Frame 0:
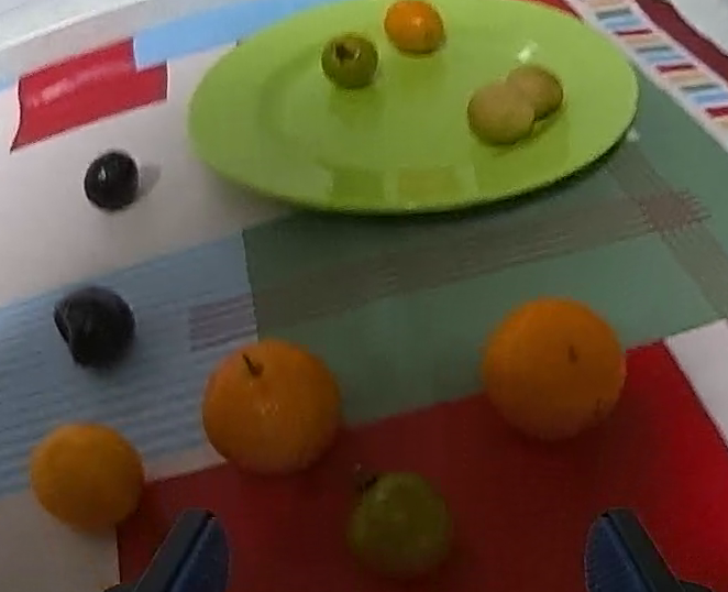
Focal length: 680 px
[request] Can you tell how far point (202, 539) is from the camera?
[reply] 0.107 metres.
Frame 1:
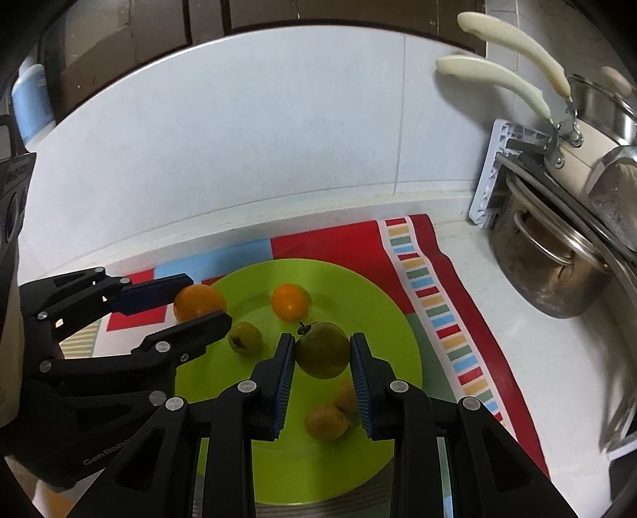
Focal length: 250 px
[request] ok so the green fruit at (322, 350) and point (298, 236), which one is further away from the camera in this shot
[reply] Point (298, 236).
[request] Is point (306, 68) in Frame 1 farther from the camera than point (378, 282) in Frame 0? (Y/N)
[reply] N.
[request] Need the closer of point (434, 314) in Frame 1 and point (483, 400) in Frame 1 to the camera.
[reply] Point (483, 400) in Frame 1.
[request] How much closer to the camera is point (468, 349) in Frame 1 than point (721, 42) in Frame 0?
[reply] 0.176 metres.
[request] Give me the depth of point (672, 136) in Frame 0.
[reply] 0.295 metres.
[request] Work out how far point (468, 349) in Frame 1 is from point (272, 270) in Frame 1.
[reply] 0.208 metres.
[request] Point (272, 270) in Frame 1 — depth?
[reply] 0.245 metres.
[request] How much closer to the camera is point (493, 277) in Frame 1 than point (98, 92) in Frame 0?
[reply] 0.146 metres.
